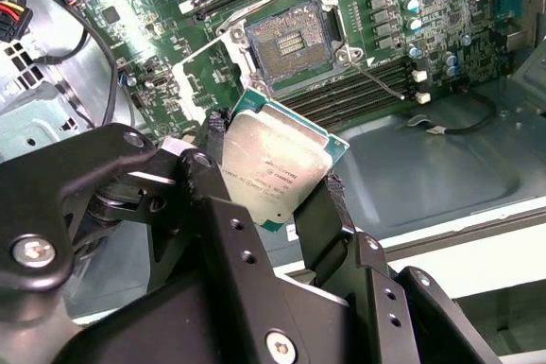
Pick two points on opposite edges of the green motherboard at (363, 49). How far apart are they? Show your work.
Physical size ≈ 30.7 cm
Endpoints: (113, 49), (504, 49)
Size in the image = 504 - 113 = 391 px
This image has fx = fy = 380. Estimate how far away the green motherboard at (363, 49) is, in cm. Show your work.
Depth = focal length · physical size / size in the image = 380 · 30.7 / 391 = 29.8 cm
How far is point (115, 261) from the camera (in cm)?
31.8
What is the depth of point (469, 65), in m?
0.302
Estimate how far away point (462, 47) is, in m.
0.295
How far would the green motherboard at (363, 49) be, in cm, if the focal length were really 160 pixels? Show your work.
Depth = focal length · physical size / size in the image = 160 · 30.7 / 391 = 12.6 cm
